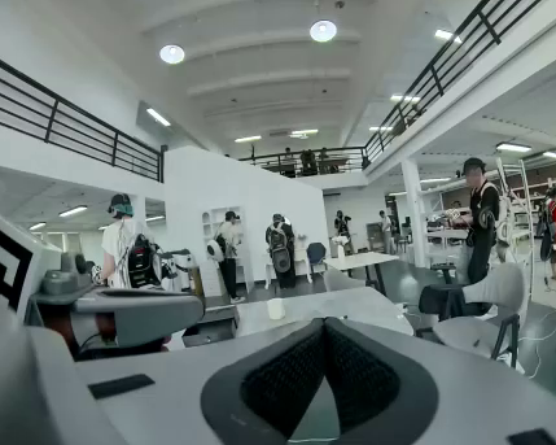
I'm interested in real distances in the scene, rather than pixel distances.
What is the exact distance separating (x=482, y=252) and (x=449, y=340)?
0.71m

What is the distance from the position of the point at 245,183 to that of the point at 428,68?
4.47 m

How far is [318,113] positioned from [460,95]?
6.67 m

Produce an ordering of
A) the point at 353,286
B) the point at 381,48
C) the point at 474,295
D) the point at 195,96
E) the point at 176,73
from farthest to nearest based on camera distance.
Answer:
the point at 195,96 > the point at 176,73 > the point at 381,48 > the point at 353,286 > the point at 474,295

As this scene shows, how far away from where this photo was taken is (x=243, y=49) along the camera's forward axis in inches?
184.08

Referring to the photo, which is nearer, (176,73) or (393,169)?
(393,169)

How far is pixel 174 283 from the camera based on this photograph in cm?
385.0

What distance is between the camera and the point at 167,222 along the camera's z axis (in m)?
4.86

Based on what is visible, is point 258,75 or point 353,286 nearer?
point 353,286

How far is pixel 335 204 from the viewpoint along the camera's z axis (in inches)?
261.95

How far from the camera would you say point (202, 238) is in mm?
4707

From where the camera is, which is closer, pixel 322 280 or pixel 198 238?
pixel 322 280

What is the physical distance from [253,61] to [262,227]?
5001 mm

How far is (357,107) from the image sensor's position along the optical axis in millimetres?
5940

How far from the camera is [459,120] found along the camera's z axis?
179.5 centimetres

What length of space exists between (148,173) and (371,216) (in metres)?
6.99

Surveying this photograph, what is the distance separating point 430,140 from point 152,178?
6267 mm

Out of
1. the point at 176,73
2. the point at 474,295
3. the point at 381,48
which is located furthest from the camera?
the point at 176,73

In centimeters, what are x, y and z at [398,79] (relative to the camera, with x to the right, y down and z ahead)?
(358.7, -466.3, 465.3)

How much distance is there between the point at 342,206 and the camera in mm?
6613

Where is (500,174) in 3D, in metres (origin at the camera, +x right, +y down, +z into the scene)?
(2.576, -0.599, 1.351)

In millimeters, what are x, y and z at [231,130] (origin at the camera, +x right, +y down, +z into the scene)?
(-2178, -4030, 8432)

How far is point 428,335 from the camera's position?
4.218ft
